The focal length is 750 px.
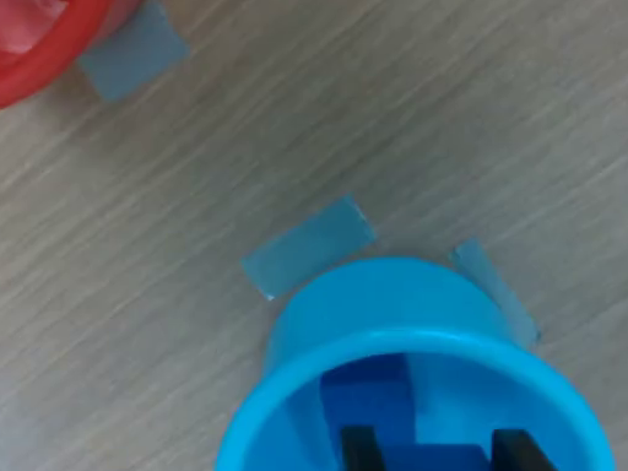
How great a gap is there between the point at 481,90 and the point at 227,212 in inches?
3.47

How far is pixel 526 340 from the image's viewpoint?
25.6cm

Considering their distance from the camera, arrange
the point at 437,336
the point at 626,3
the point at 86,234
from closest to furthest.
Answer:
1. the point at 437,336
2. the point at 626,3
3. the point at 86,234

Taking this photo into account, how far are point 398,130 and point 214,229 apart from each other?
0.222ft

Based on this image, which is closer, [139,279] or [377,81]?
[377,81]

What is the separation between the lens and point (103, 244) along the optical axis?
0.248 metres

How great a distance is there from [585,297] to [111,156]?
0.528 feet

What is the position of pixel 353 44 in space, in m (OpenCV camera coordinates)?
(0.012, -0.058, 0.226)

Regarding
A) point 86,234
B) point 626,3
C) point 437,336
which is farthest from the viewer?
point 86,234

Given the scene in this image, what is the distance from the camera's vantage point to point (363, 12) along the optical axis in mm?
223

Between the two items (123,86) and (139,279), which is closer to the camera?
(123,86)

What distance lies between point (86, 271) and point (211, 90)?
0.249 feet

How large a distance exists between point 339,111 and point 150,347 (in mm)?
105

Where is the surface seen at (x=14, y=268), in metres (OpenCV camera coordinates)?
(-0.101, 0.011, 0.251)

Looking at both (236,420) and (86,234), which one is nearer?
(236,420)

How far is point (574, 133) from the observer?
0.766ft

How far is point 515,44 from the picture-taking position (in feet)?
0.738

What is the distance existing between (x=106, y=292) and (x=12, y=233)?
0.036m

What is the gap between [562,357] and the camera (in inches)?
10.18

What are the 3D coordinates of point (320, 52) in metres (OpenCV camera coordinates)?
(0.002, -0.056, 0.226)

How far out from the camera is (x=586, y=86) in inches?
9.01

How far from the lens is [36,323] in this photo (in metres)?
0.258

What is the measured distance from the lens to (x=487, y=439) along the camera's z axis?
0.259m
